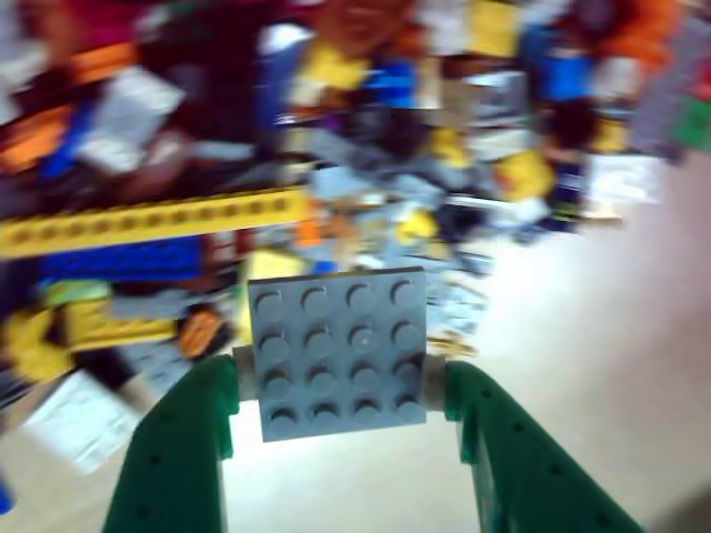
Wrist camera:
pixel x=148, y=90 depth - 15.8cm
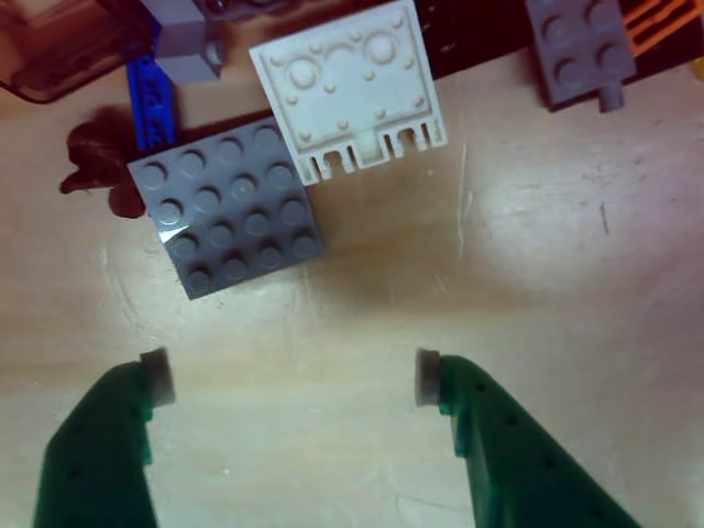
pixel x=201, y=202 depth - 12.3cm
